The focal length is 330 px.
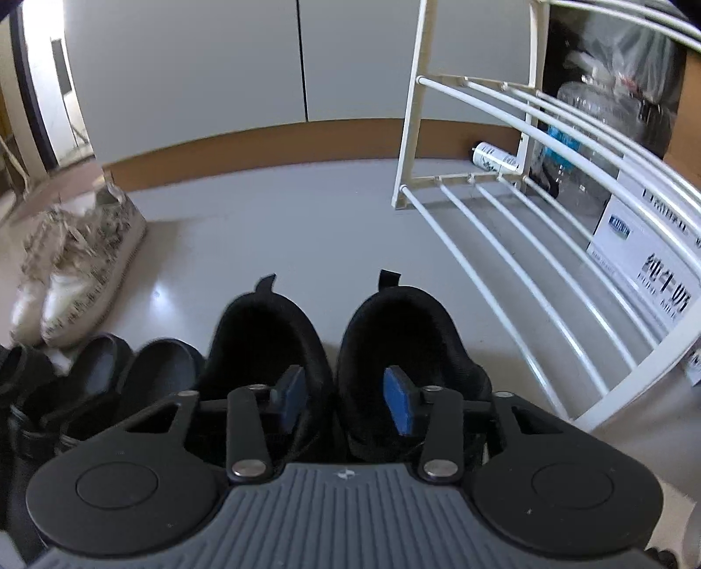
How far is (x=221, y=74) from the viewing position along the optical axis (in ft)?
1.534

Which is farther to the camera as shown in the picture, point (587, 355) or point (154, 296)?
point (154, 296)

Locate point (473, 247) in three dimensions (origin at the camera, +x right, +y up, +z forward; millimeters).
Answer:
(177, 69, 427)

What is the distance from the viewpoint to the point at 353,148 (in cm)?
61.4

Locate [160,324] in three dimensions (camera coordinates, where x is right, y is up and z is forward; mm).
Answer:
(-230, -35, 352)

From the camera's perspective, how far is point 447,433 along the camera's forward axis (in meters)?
0.068

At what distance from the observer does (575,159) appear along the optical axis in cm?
17.6

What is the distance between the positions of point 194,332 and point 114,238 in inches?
9.25

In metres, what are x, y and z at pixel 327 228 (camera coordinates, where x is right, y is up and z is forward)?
(-0.028, 0.099, 0.466)

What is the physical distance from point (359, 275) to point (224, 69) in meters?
0.469

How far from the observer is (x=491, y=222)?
1.529 ft

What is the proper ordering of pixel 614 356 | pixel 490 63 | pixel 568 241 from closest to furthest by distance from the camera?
pixel 614 356, pixel 568 241, pixel 490 63

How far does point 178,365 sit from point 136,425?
23.1cm

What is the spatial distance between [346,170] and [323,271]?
291 mm

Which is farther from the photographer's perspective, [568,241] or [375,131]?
[375,131]

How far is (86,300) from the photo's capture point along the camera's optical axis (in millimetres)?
336

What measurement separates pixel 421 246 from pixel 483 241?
0.312ft

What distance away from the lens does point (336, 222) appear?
1.567 feet

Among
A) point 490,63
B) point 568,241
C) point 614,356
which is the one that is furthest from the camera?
point 490,63

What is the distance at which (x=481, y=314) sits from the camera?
34.7 cm

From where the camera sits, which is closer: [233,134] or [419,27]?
[419,27]

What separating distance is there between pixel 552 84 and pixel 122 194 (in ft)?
3.009

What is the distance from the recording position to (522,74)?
46.8 cm
